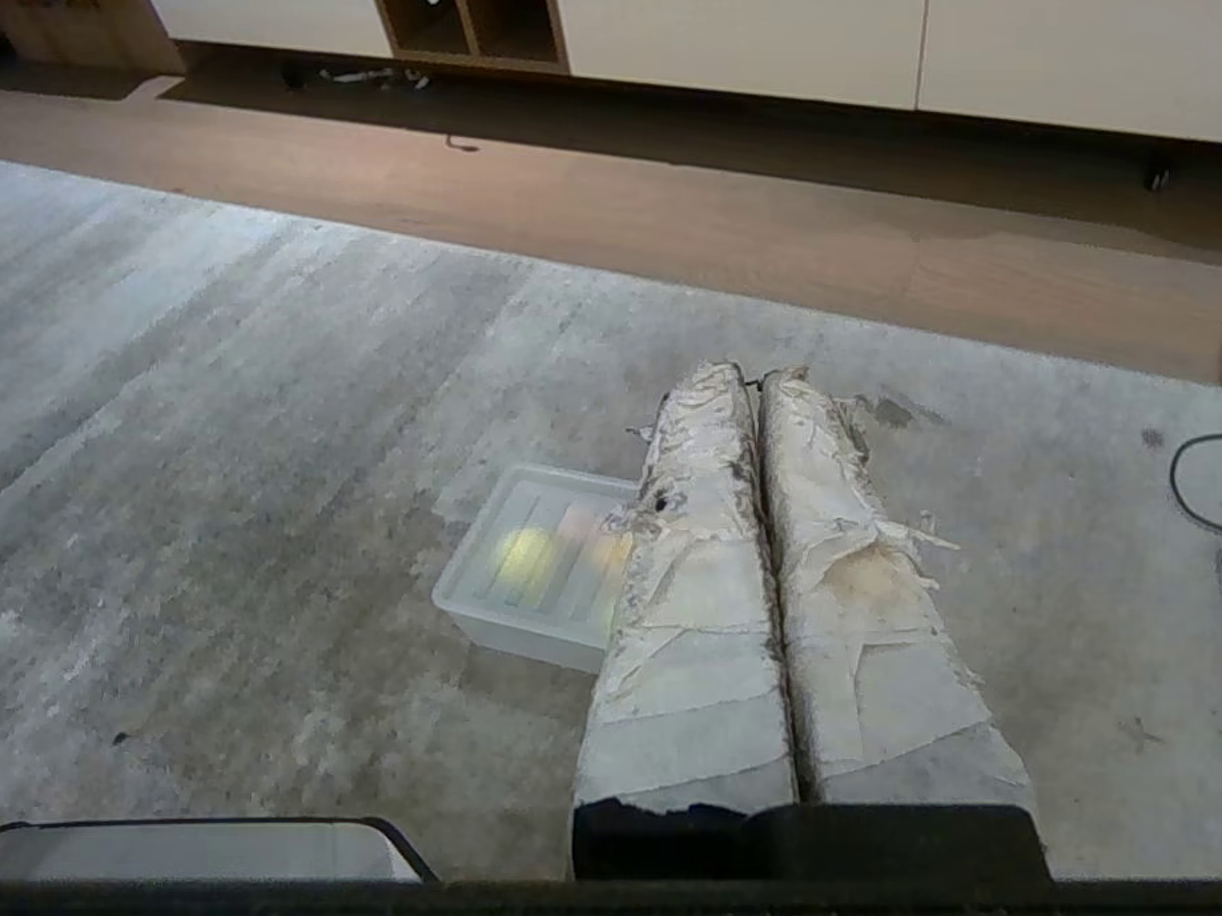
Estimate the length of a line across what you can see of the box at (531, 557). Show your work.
True size ≈ 18.8 cm
Endpoints: (512, 654), (550, 466)
Apparent size = √((550 − 512)² + (654 − 466)²) = 192 px
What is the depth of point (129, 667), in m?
0.85
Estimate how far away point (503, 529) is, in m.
0.84
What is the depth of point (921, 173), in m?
1.32
